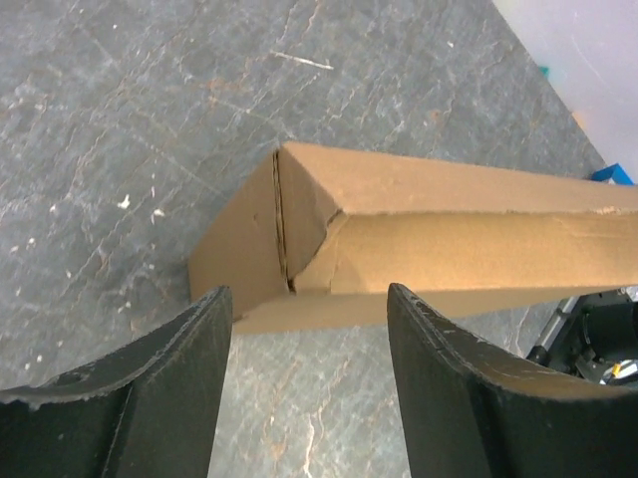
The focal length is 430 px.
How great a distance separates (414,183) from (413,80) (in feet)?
1.253

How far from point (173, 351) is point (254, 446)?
0.255 metres

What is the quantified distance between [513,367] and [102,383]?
73 millimetres

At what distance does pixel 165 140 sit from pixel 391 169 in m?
0.239

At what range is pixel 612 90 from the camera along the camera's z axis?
0.630 m

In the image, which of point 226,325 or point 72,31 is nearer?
point 226,325

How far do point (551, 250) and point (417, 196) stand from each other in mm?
109

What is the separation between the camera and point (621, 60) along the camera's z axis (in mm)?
603

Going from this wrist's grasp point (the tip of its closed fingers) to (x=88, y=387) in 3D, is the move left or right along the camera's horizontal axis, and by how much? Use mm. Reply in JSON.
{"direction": "left", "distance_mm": 33}

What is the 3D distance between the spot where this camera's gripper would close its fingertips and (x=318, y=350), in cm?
21.6

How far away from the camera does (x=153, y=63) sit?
0.358 m

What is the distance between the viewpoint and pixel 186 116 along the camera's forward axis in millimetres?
358

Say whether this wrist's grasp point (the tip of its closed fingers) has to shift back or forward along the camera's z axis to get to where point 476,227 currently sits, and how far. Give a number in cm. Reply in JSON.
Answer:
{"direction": "forward", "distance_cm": 5.2}

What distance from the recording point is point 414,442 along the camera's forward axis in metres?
0.110

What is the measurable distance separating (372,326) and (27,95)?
0.325 m

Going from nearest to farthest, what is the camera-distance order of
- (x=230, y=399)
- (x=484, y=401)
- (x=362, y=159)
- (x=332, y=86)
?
(x=484, y=401) < (x=362, y=159) < (x=230, y=399) < (x=332, y=86)

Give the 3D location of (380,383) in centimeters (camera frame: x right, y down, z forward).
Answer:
(5.2, 12.5, 37.0)

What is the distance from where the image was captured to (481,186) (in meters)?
0.181

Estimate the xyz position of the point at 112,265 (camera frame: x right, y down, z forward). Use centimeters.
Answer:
(-14.6, 1.9, 30.1)

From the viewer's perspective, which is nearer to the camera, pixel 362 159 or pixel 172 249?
pixel 362 159

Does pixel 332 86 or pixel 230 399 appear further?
pixel 332 86

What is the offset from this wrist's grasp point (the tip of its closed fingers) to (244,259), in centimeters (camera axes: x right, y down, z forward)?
(-3.0, -1.0, 4.7)

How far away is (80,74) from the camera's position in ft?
1.075

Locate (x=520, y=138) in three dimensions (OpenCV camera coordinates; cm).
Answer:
(26.3, -13.1, 56.4)

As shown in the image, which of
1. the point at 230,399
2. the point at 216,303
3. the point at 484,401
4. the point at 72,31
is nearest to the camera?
the point at 484,401

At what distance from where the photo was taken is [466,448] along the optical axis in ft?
0.240

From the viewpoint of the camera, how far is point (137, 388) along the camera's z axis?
0.228ft
